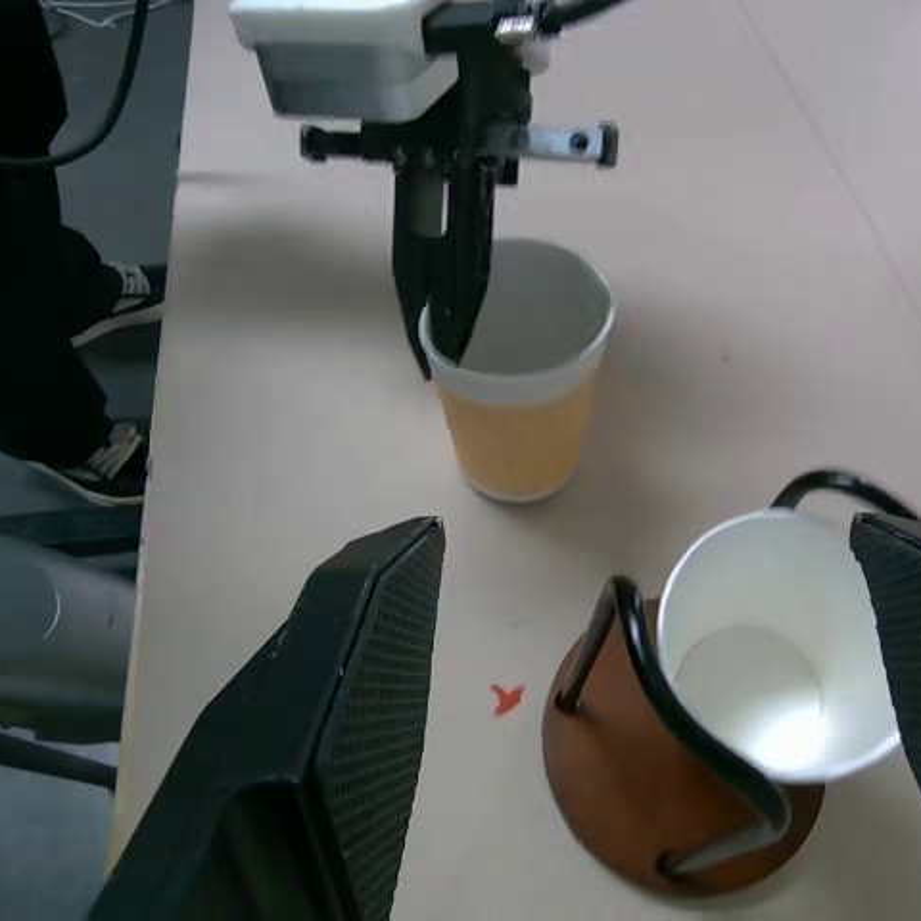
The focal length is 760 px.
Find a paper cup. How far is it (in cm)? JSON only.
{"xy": [517, 398], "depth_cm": 25.9}
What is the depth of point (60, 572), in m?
0.417
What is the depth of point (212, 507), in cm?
31.1
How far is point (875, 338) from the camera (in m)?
0.408
